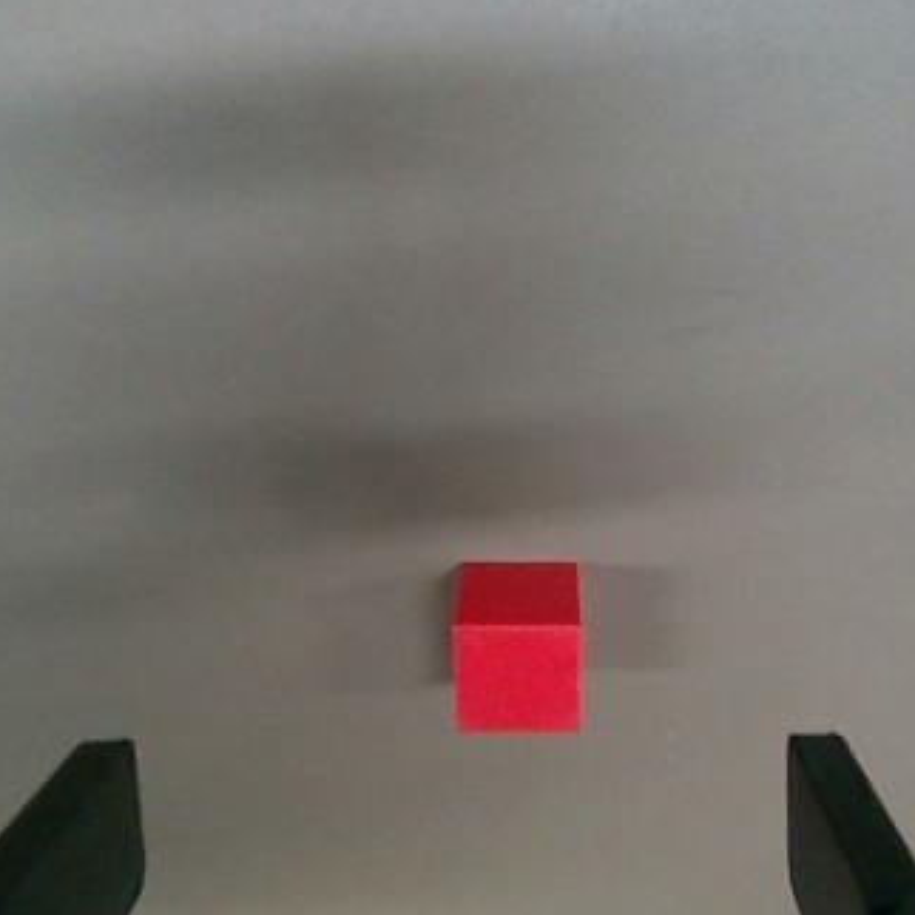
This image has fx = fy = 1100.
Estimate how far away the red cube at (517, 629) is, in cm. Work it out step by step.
Actual size ≈ 4.6 cm
Edge pixels: (517, 564), (517, 731)
Apparent size = 731 − 564 = 167 px
Depth = focal length × actual size / apparent size = 1100 × 4.6 / 167 = 30.3 cm
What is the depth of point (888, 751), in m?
0.35
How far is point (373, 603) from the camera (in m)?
0.33
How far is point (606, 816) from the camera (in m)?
0.36
